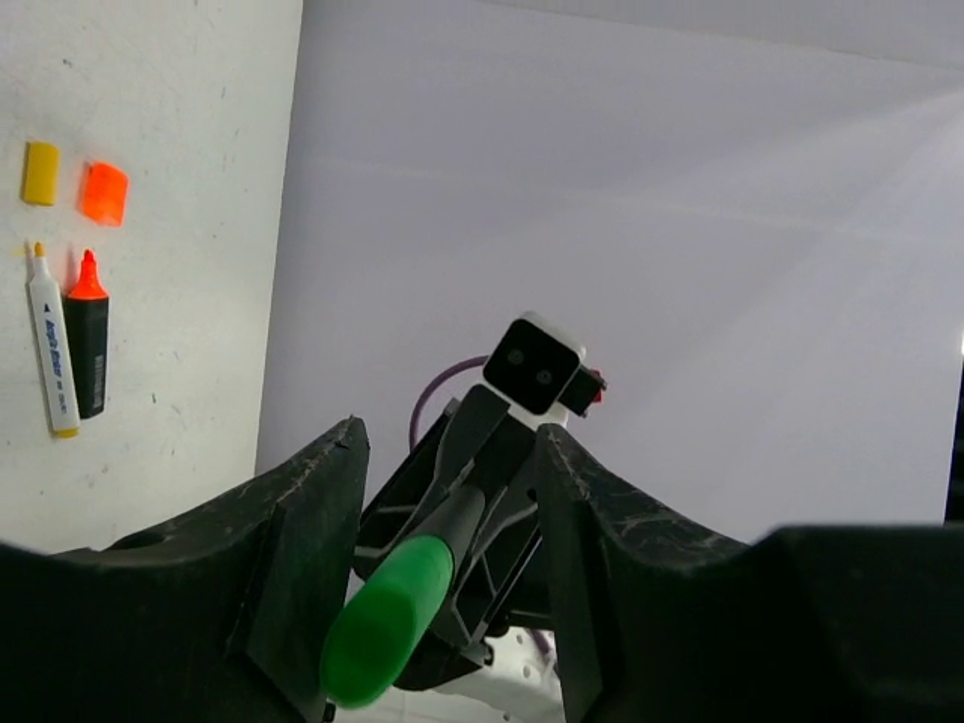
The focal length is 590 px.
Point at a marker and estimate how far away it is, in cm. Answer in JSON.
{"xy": [45, 292], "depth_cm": 30.8}
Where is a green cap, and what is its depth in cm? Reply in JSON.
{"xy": [377, 633], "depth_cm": 10.7}
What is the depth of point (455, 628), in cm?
21.5
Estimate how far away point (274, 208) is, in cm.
70.2
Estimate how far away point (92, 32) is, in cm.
33.7
